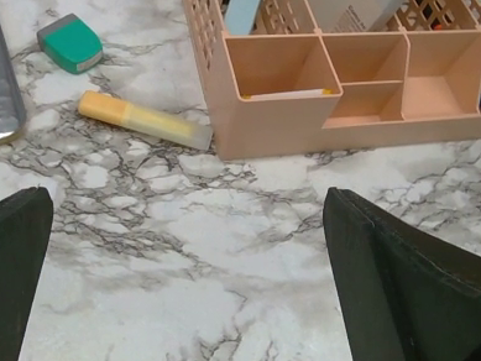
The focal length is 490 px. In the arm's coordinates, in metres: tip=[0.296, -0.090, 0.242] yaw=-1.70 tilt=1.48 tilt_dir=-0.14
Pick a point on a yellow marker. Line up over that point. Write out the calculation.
Yellow marker: at (109, 109)
Spot straight below the gripper: (146, 352)
Offset right in the image: about -0.046 m
Offset up in the image: about 0.190 m
Image right, in the arm's axes = (cos(yaw), sin(yaw)) = (cos(-1.70), sin(-1.70)) = (-0.129, -0.992)
Image up, in the arm's axes = (-sin(yaw), cos(yaw)) = (0.992, -0.129)
Move = offset right * image right + offset up * image up = -0.046 * (-0.129, -0.992) + 0.190 * (0.992, -0.129) = (0.194, 0.021) m
Goal = tip + move = (0.296, -0.090) + (0.194, 0.021) = (0.490, -0.069) m
Distance to move = sqrt(0.194^2 + 0.021^2) = 0.195 m
Already lined up (within 0.02 m)? 0.195 >= 0.02, so no
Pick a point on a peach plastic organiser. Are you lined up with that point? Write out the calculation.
Peach plastic organiser: at (403, 84)
Spot straight below the gripper: (146, 352)
Offset right in the image: about 0.205 m
Offset up in the image: about 0.210 m
Image right, in the arm's axes = (cos(yaw), sin(yaw)) = (cos(-1.70), sin(-1.70)) = (-0.129, -0.992)
Image up, in the arm's axes = (-sin(yaw), cos(yaw)) = (0.992, -0.129)
Move = offset right * image right + offset up * image up = 0.205 * (-0.129, -0.992) + 0.210 * (0.992, -0.129) = (0.182, -0.230) m
Goal = tip + move = (0.296, -0.090) + (0.182, -0.230) = (0.478, -0.320) m
Distance to move = sqrt(0.182^2 + (-0.230)^2) = 0.293 m
Lined up (within 0.02 m)? 0.293 >= 0.02, so no
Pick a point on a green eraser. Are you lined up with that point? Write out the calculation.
Green eraser: at (73, 46)
Spot straight below the gripper: (146, 352)
Offset right in the image: about -0.086 m
Offset up in the image: about 0.254 m
Image right, in the arm's axes = (cos(yaw), sin(yaw)) = (cos(-1.70), sin(-1.70)) = (-0.129, -0.992)
Image up, in the arm's axes = (-sin(yaw), cos(yaw)) = (0.992, -0.129)
Move = offset right * image right + offset up * image up = -0.086 * (-0.129, -0.992) + 0.254 * (0.992, -0.129) = (0.263, 0.053) m
Goal = tip + move = (0.296, -0.090) + (0.263, 0.053) = (0.559, -0.037) m
Distance to move = sqrt(0.263^2 + 0.053^2) = 0.268 m
Lined up (within 0.02 m)? 0.268 >= 0.02, so no
